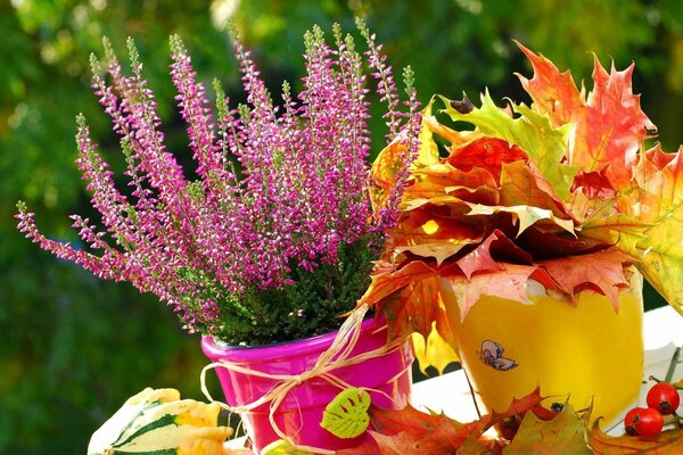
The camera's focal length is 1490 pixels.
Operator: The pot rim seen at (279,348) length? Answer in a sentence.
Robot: Physically, the pot rim seen at (279,348) is about 11.4 cm in length.
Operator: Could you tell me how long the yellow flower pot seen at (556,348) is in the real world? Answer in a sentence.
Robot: The physical length of the yellow flower pot seen at (556,348) comes to roughly 11.7 cm.
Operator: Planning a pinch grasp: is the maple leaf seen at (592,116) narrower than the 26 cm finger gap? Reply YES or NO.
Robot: YES.
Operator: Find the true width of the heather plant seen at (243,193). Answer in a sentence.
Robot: The width of the heather plant seen at (243,193) is 24.7 cm.
